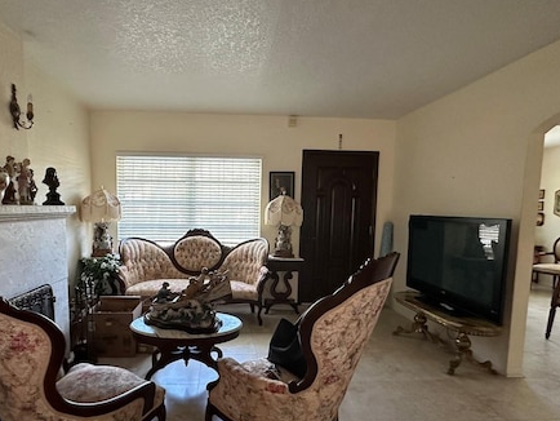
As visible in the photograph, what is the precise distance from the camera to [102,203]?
3735mm

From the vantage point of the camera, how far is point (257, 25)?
239cm

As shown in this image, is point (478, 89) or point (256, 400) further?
point (478, 89)

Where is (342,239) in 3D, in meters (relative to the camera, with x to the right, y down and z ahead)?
(0.85, 0.44, 5.04)

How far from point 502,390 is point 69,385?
3.03 meters

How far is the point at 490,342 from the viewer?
3.17m

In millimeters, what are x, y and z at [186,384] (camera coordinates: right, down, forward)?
(-733, 1348, 2482)

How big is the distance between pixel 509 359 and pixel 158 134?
175 inches

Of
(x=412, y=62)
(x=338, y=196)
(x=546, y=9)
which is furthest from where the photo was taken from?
(x=338, y=196)

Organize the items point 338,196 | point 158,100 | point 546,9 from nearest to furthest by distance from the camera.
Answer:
point 546,9 → point 158,100 → point 338,196

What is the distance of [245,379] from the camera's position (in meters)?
1.52

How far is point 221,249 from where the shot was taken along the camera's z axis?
14.5 ft

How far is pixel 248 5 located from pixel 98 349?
116 inches

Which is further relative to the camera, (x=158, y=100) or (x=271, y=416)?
(x=158, y=100)

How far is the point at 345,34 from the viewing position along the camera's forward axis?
2.56 m

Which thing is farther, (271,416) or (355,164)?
(355,164)

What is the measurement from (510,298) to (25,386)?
335 cm

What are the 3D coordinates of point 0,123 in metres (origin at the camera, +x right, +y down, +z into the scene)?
(-1.93, -0.60, 2.20)

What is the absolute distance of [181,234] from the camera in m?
4.63

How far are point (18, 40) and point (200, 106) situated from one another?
6.86 ft

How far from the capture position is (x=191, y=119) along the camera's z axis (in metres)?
4.61

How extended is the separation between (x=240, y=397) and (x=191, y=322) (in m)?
0.72

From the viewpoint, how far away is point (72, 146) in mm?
3744
